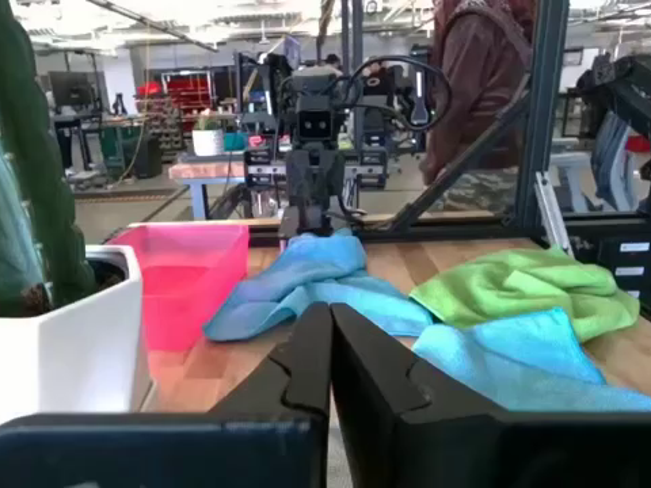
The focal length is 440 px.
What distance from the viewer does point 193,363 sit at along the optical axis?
16.86 inches

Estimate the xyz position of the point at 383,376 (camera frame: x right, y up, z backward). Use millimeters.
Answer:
(9, -21, -69)

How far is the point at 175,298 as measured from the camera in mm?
430

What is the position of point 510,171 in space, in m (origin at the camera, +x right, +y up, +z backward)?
(0.330, 0.130, -0.811)

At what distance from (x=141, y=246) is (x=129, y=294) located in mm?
407

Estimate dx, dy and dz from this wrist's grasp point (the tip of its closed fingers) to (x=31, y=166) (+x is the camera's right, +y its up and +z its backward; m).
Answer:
(-0.183, 0.068, -0.146)

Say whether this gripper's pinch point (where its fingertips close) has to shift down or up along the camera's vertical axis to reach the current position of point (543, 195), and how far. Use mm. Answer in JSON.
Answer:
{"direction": "up", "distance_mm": 96}

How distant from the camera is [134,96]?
4357mm

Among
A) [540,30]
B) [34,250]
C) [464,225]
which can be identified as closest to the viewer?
[34,250]

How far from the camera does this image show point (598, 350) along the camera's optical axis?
1.443 ft

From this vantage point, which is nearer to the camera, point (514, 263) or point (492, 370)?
point (492, 370)

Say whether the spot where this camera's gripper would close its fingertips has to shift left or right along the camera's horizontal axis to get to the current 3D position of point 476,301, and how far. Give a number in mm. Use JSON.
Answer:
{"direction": "right", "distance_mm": 166}

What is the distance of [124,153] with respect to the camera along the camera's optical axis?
4368 mm

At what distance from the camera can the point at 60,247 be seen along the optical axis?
0.276m

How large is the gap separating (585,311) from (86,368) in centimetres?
47.9

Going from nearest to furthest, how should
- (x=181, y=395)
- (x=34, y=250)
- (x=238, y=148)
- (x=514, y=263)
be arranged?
(x=34, y=250)
(x=181, y=395)
(x=514, y=263)
(x=238, y=148)

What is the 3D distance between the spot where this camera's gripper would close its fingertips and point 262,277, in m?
0.476

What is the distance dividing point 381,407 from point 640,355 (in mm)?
470

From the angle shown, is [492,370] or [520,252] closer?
[492,370]

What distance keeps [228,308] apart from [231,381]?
128 millimetres

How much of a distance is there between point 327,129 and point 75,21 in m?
4.741

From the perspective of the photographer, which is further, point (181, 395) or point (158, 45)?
point (158, 45)

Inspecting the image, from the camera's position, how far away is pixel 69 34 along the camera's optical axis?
413.4 cm

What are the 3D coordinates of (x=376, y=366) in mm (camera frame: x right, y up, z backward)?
(8, -20, -72)

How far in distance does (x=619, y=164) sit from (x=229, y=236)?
1.898 m

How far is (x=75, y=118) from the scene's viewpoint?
13.467 ft

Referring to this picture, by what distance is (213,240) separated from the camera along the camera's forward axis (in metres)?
0.655
